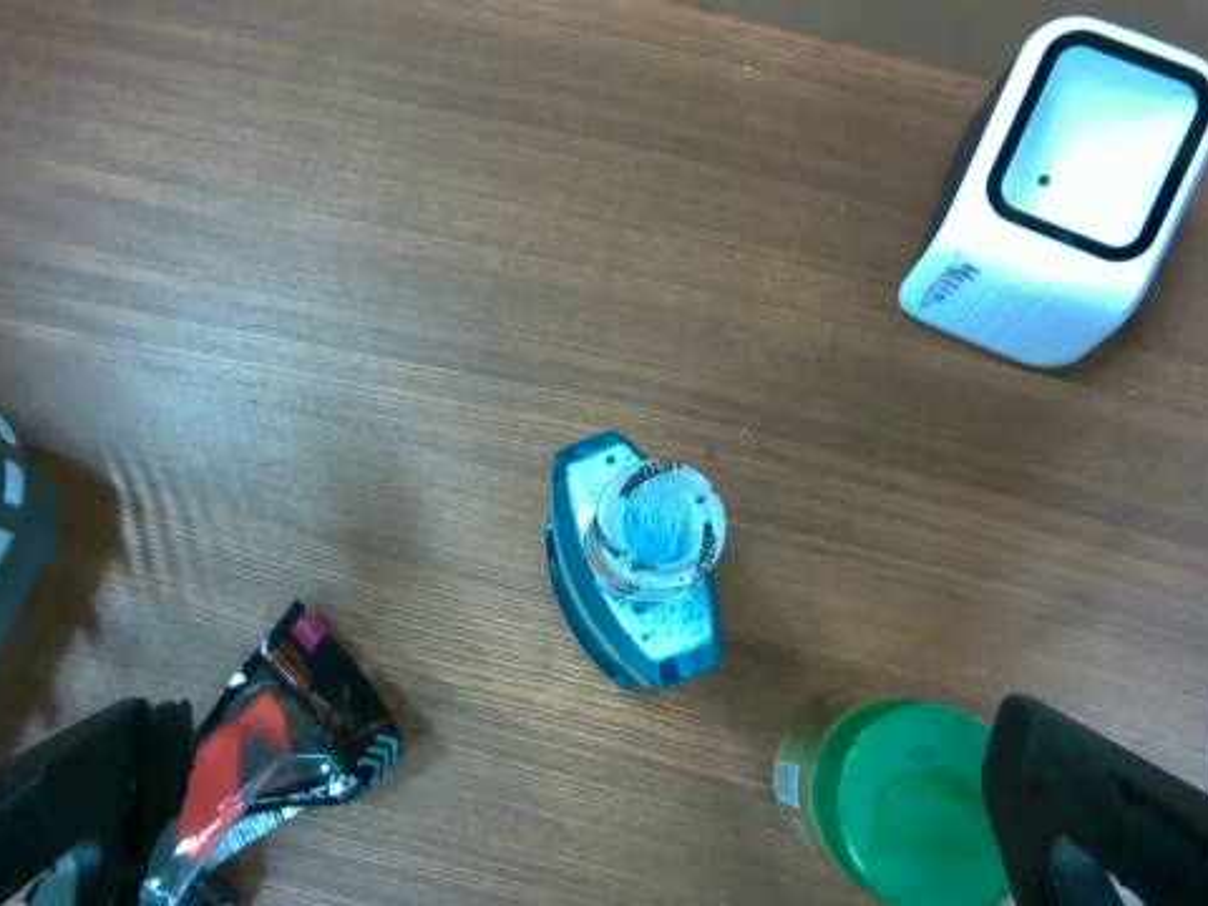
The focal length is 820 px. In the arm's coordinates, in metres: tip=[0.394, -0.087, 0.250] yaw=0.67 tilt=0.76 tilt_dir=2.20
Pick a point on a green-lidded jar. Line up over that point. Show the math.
Green-lidded jar: at (877, 763)
Going straight down, the gripper lands at: (553, 719)
Offset right in the picture ≈ 0.105 m
Offset up in the picture ≈ -0.013 m
Picture right, in the arm's axes = (cos(yaw), sin(yaw)) = (cos(0.67), sin(0.67)) = (0.784, 0.621)
Picture up, in the arm's axes = (-sin(yaw), cos(yaw)) = (-0.621, 0.784)
Move = offset right × picture right + offset up × picture up = 0.105 × (0.784, 0.621) + (-0.013) × (-0.621, 0.784) = (0.090, 0.055) m
New position = tip + move = (0.394, -0.087) + (0.090, 0.055) = (0.484, -0.032) m
Length of the move = √(0.090² + 0.055²) = 0.105 m
Lined up already (within 0.02 m)? 0.105 ≥ 0.02, so no
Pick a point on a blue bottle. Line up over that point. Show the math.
Blue bottle: at (637, 507)
Going straight down, the gripper lands at: (553, 719)
Offset right in the picture ≈ 0.017 m
Offset up in the picture ≈ 0.049 m
Picture right, in the arm's axes = (cos(yaw), sin(yaw)) = (cos(0.67), sin(0.67)) = (0.784, 0.621)
Picture up, in the arm's axes = (-sin(yaw), cos(yaw)) = (-0.621, 0.784)
Move = offset right × picture right + offset up × picture up = 0.017 × (0.784, 0.621) + 0.049 × (-0.621, 0.784) = (-0.017, 0.049) m
New position = tip + move = (0.394, -0.087) + (-0.017, 0.049) = (0.377, -0.038) m
Length of the move = √((-0.017)² + 0.049²) = 0.052 m
Lined up already (within 0.02 m)? 0.052 ≥ 0.02, so no
